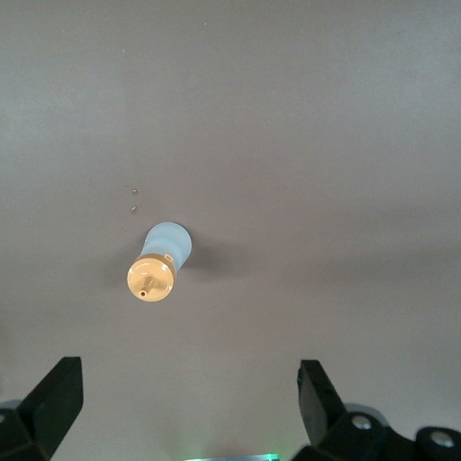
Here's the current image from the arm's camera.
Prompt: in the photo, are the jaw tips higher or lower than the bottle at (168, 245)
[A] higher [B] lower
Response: B

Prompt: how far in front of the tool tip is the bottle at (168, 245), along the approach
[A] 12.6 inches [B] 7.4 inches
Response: A

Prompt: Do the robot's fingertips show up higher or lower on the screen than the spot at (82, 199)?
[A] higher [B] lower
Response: B

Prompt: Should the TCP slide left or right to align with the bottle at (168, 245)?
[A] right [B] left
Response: B

